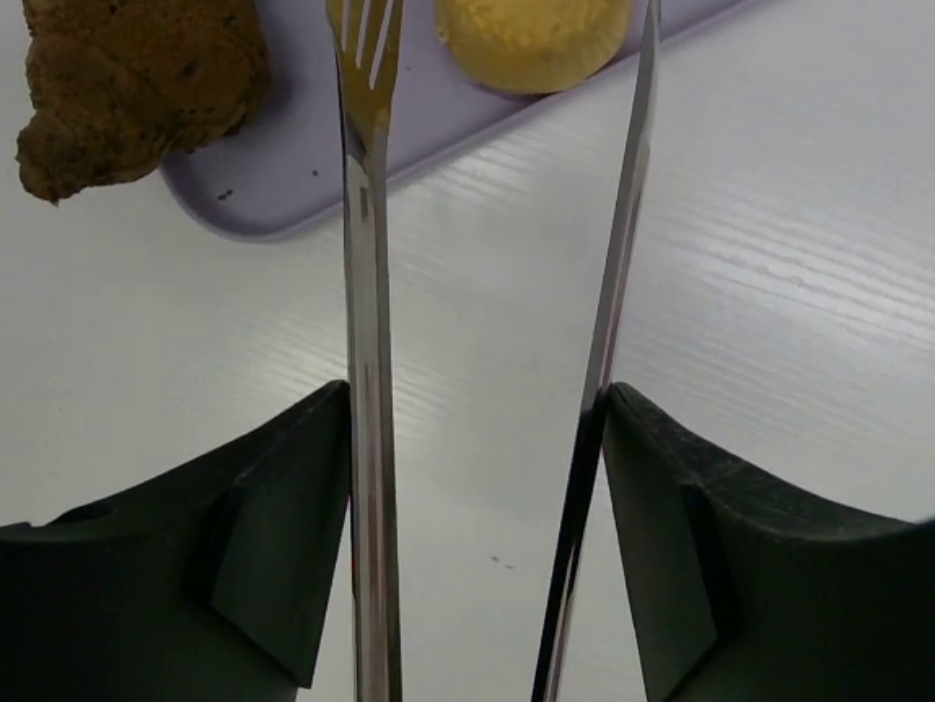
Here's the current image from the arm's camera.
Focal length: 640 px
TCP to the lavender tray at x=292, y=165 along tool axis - 121 millimetres
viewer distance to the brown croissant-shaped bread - 188 millimetres
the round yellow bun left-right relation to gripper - right
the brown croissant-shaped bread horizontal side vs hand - left
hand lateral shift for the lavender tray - left: 77 millimetres
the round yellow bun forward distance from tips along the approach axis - 125 millimetres
